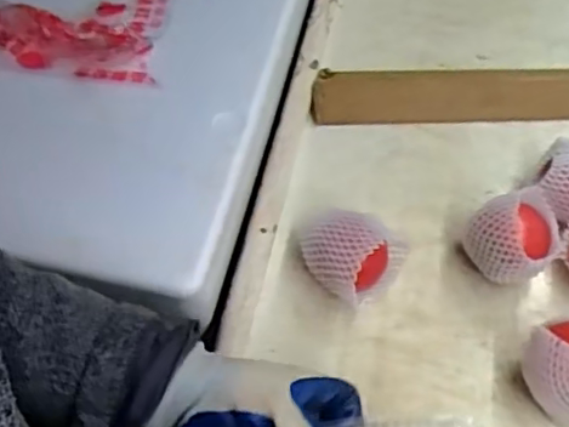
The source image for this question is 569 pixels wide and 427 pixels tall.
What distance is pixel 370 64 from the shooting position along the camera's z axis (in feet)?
2.654

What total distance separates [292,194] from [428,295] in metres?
0.164

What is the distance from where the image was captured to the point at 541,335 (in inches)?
22.61

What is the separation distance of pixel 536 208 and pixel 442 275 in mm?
108

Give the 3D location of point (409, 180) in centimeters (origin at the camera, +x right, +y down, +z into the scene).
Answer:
(12.8, -3.5, 73.0)

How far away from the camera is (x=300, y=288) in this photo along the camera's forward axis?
660 millimetres

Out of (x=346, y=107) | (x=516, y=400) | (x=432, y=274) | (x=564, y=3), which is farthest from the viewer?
(x=564, y=3)

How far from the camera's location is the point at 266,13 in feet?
2.463

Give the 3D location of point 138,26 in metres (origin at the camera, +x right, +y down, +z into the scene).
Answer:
(-0.155, -0.200, 0.754)

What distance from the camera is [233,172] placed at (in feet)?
2.149

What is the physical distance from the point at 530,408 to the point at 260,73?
399 millimetres

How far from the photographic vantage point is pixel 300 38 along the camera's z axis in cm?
80.5

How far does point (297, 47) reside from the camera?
802 millimetres

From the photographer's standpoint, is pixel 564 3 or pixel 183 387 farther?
pixel 564 3

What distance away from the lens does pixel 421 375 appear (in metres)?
0.625

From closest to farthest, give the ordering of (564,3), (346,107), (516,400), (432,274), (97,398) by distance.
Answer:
(97,398) < (516,400) < (432,274) < (346,107) < (564,3)

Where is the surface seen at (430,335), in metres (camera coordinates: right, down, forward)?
(0.131, 0.109, 0.645)

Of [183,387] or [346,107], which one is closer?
[183,387]

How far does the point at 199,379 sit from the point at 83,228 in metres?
0.280

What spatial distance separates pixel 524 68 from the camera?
2.678 ft

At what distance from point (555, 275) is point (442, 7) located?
14.68 inches

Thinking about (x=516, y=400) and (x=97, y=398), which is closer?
(x=97, y=398)

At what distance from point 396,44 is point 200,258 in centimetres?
37.9
